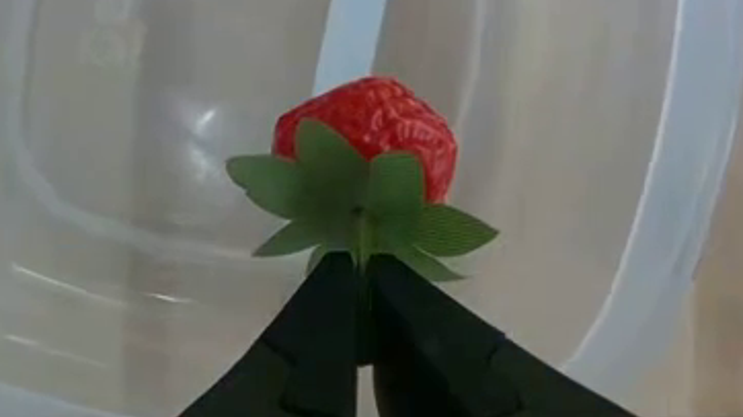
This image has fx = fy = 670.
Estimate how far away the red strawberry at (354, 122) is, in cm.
12.5
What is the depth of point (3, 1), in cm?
15.6
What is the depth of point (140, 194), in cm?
15.5
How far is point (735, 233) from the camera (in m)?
0.156
